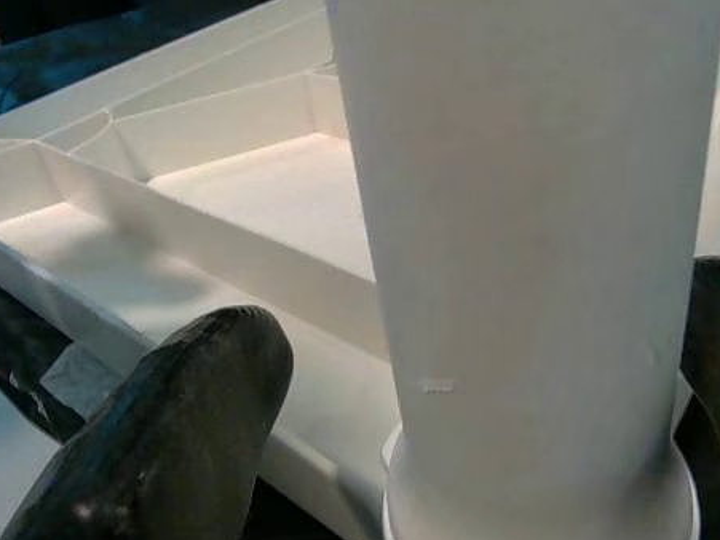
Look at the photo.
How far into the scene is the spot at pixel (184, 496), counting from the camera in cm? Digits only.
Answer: 7.0
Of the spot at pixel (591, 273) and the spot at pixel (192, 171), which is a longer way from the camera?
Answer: spot at pixel (192, 171)
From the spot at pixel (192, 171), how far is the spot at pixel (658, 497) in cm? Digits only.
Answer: 23.9
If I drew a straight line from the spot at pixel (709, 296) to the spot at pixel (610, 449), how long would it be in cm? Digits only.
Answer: 2.5
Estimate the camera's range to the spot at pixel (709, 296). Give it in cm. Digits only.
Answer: 8.1
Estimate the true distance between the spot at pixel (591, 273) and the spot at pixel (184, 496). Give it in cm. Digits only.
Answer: 4.7
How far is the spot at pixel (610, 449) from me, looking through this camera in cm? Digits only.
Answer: 7.3
